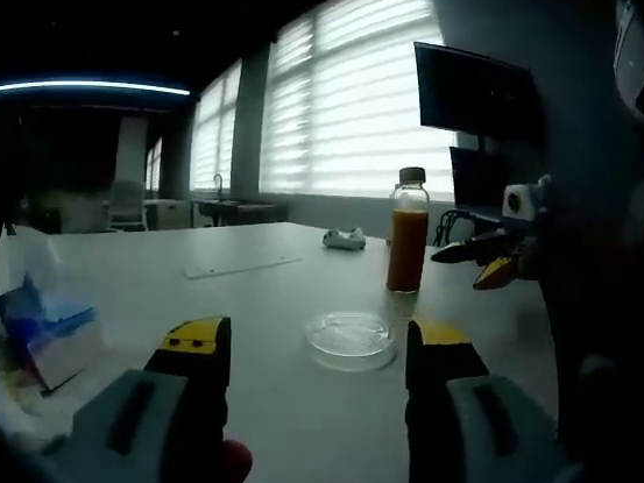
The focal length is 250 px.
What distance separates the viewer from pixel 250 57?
2.462 m

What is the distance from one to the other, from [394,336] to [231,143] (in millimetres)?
3175

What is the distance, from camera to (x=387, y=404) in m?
0.184

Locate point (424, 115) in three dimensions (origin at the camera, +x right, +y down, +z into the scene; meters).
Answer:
(0.386, -0.455, 0.771)

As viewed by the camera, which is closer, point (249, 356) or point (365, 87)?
point (249, 356)

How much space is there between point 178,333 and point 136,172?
16.876ft

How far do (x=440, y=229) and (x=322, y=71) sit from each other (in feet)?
5.513

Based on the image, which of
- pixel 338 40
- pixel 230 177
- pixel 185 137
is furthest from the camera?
pixel 185 137

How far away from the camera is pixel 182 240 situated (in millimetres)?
768

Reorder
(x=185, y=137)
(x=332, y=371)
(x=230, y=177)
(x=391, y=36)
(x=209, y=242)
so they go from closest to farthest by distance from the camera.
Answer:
(x=332, y=371), (x=209, y=242), (x=391, y=36), (x=230, y=177), (x=185, y=137)

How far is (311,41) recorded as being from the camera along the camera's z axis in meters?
1.731

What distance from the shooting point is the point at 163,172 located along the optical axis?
15.005 feet

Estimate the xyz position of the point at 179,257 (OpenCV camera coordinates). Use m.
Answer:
(-0.373, 0.050, 0.574)

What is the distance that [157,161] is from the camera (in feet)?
14.464

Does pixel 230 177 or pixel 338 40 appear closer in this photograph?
pixel 338 40

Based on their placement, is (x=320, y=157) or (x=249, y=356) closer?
(x=249, y=356)

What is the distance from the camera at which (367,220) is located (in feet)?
5.257

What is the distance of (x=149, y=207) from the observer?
2.633m

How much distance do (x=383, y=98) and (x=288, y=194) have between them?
115.7 centimetres

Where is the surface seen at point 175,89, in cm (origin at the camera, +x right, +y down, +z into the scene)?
(-242.6, -247.4, 296.0)

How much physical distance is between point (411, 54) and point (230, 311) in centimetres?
168.5

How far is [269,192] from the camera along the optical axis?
2365 millimetres

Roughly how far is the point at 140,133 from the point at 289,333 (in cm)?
525.0
